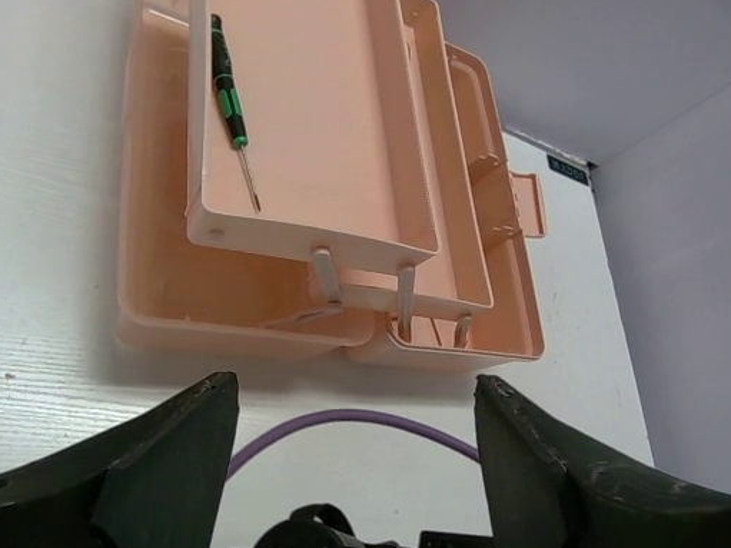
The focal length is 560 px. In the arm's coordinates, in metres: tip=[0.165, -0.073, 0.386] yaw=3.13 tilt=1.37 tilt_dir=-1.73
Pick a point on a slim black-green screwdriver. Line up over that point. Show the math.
Slim black-green screwdriver: at (231, 106)
Going straight down, the gripper lands at: (90, 513)
Offset right in the picture ≈ 0.003 m
Offset up in the picture ≈ 0.244 m
Picture right, in the arm's axes = (cos(yaw), sin(yaw)) = (cos(3.13), sin(3.13)) = (-1.000, 0.012)
Picture up, in the arm's axes = (-sin(yaw), cos(yaw)) = (-0.012, -1.000)
Move = offset right × picture right + offset up × picture up = 0.003 × (-1.000, 0.012) + 0.244 × (-0.012, -1.000) = (-0.006, -0.244) m
Target = tip + move = (0.165, -0.073) + (-0.006, -0.244) = (0.159, -0.317) m
Length of the move = √((-0.006)² + (-0.244)²) = 0.244 m
Lined up before the move (within 0.02 m)? 0.244 ≥ 0.02, so no
